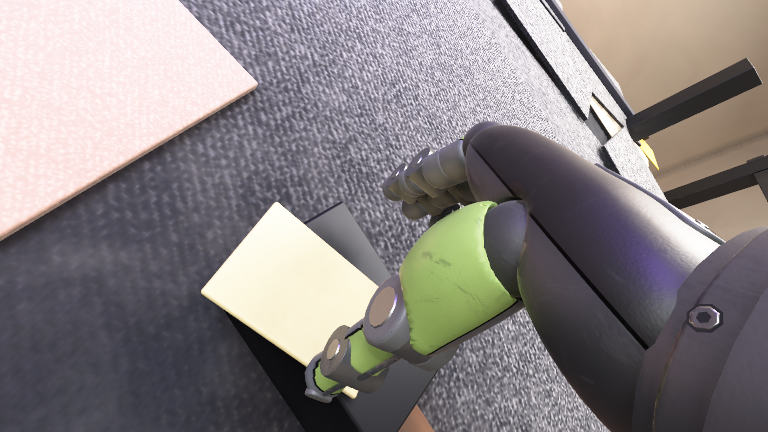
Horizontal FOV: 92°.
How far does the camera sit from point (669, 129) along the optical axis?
6.394ft

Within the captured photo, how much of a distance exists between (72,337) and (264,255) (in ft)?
0.31

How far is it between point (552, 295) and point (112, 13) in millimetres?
298

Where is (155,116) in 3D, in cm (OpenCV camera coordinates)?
(-14.0, -6.1, 22.8)

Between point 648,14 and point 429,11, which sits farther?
point 648,14

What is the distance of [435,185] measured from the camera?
164 mm

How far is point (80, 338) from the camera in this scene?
0.17 metres

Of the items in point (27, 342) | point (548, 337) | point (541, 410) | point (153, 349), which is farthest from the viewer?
point (541, 410)

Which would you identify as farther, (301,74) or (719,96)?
(719,96)

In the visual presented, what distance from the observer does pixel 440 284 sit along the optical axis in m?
0.09

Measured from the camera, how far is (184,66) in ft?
0.83

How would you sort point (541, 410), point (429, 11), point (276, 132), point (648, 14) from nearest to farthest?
point (276, 132) < point (541, 410) < point (429, 11) < point (648, 14)

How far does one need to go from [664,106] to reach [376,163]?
3.435 feet

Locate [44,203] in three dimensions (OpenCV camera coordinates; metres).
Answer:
(-0.163, -0.006, 0.178)

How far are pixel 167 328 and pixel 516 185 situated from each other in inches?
7.63

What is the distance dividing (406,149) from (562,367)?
1.098ft

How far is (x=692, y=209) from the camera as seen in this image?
183.8 cm

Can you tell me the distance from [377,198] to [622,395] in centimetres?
28.3

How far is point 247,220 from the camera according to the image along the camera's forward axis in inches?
9.80

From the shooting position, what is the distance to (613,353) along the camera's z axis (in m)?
0.06

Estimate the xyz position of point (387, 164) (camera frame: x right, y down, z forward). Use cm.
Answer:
(0.3, -5.0, 36.2)

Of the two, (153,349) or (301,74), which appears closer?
(153,349)

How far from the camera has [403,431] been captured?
0.740 feet
